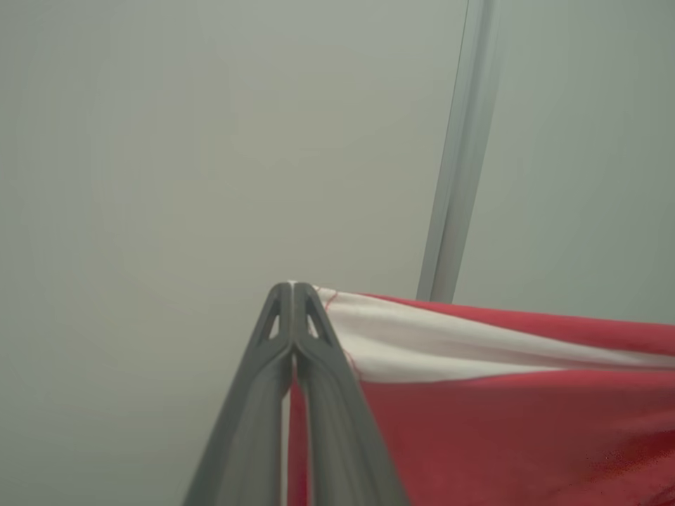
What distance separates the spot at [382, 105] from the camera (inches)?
Maybe 18.4 in.
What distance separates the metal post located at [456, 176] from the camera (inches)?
Maybe 21.1 in.
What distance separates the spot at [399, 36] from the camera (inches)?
Maybe 18.0 in.
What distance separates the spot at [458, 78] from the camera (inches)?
Maybe 19.1 in.
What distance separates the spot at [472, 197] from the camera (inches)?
Maybe 21.8 in.
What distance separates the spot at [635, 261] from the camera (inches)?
Maybe 26.0 in.
